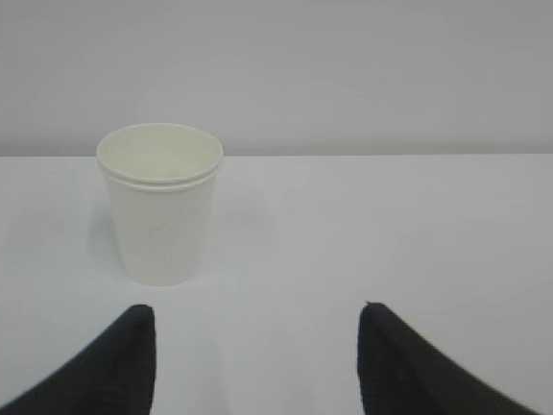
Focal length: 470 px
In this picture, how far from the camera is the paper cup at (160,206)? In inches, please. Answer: Approx. 10.3 inches.
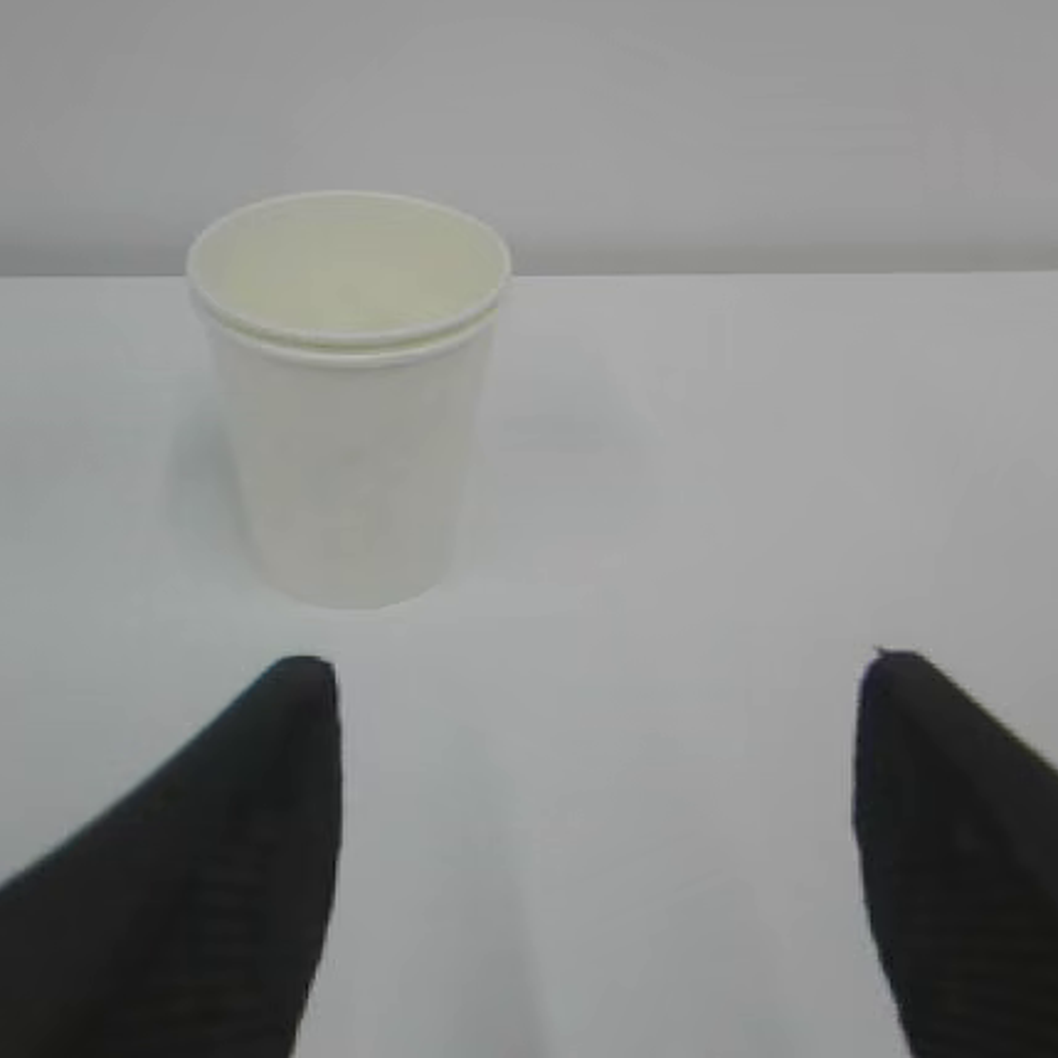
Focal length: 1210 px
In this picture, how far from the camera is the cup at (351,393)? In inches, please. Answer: Approx. 10.3 inches.
